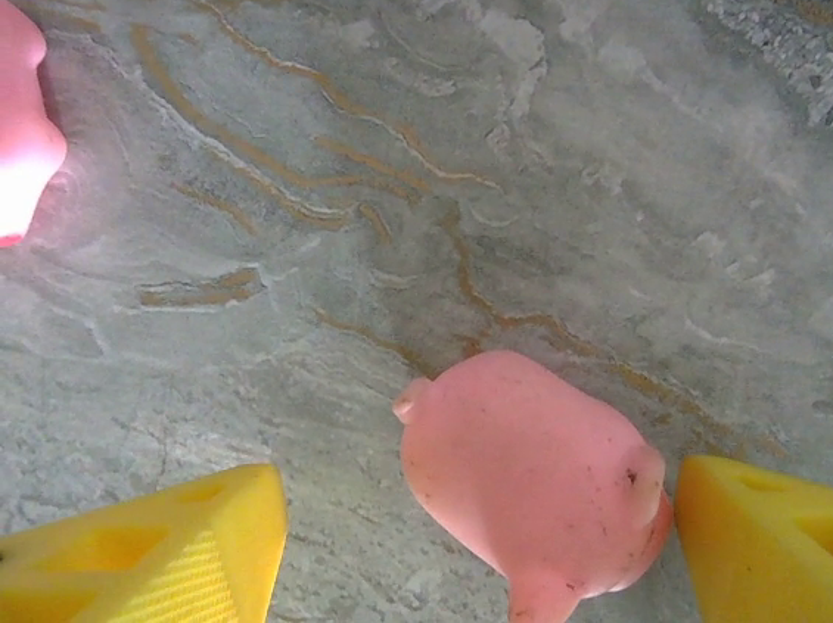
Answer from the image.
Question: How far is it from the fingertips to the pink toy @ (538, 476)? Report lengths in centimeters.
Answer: Approximately 1.3 cm.

